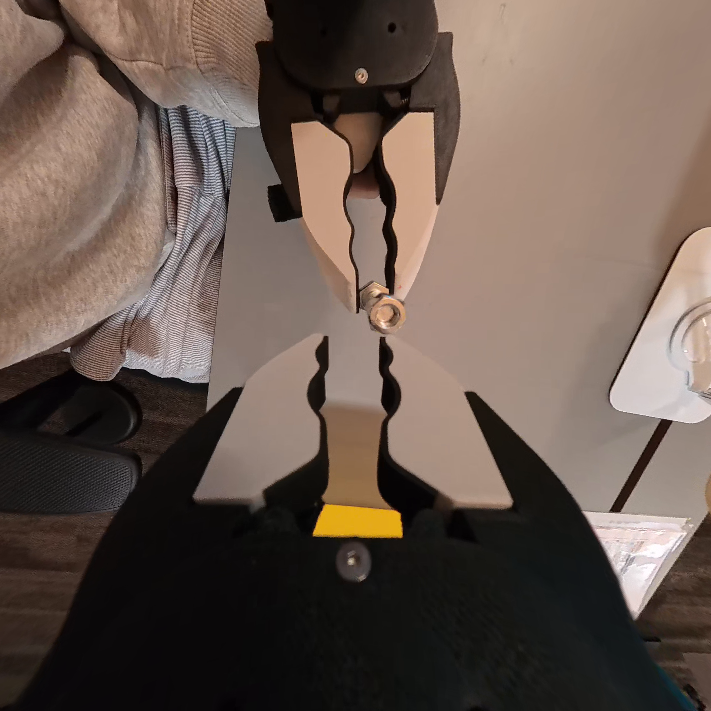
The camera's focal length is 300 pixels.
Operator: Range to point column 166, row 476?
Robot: about 6.8 cm
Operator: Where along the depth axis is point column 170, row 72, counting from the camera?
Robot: about 21.4 cm
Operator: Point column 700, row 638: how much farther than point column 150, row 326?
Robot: about 148.9 cm
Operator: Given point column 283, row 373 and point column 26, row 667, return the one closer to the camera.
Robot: point column 283, row 373
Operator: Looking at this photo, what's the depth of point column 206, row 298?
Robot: about 36.9 cm
